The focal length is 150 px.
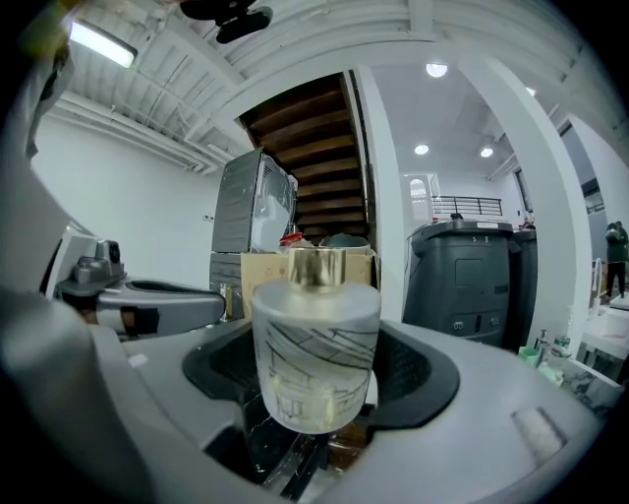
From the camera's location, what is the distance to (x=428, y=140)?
3.375 metres

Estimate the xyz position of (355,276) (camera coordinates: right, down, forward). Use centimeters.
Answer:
(10.7, 8.0, 41.7)

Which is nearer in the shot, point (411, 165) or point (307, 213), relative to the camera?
point (307, 213)

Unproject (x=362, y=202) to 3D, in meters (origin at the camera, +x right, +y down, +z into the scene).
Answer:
(0.592, -0.621, 1.903)

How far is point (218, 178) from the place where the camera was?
2.377m

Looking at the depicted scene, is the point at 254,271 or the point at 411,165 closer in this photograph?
the point at 254,271

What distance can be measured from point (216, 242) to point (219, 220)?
0.581 ft

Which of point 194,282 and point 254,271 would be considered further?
point 194,282

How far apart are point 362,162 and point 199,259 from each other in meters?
2.863

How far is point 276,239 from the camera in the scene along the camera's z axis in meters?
1.107

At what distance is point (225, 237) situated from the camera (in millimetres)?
1013

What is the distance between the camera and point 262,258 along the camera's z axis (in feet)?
1.733

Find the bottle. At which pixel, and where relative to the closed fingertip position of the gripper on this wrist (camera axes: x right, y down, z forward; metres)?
(316,341), offset (0.007, -0.020, -0.058)

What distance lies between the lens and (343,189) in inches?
71.95

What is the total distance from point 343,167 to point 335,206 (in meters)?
0.590

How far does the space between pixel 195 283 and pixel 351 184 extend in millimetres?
2884

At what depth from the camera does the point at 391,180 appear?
0.588 meters

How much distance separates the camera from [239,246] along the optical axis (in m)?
0.946
